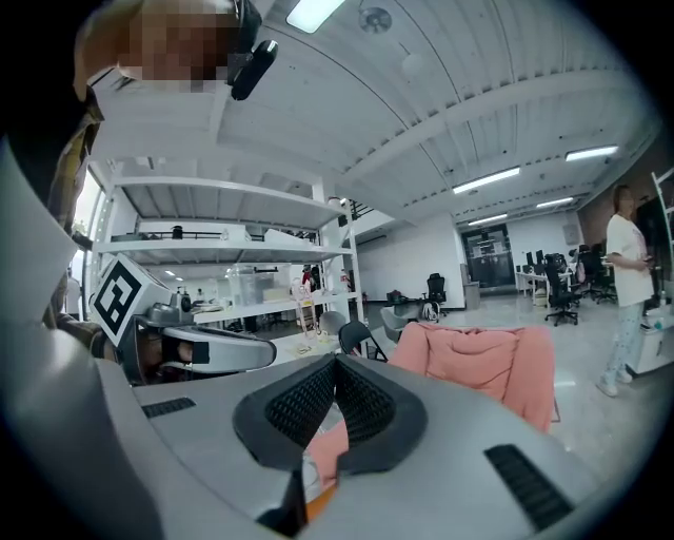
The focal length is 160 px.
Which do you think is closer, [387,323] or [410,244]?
[387,323]

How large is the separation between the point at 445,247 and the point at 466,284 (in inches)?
46.50

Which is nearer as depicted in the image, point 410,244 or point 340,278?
point 340,278

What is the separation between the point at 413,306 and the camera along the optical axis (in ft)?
14.635

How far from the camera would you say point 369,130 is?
5.060 feet

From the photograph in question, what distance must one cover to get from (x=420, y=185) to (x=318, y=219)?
8.233 feet

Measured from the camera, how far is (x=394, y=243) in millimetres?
5015

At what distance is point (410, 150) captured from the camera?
185.3 cm

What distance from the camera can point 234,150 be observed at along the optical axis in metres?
1.338

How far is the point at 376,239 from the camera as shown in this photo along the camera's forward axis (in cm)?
544.6

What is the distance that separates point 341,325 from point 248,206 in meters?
1.421

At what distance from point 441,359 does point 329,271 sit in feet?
5.014

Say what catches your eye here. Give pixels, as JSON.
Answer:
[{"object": "pink chair", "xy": [495, 363]}]

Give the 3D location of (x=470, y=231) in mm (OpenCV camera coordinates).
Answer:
(4685, -1531, 4520)

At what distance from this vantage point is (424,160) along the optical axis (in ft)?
6.745

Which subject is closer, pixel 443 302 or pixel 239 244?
pixel 239 244

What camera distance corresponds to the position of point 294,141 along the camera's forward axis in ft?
5.339

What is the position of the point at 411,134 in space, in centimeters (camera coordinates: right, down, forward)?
(91.4, -172.2, 146.8)
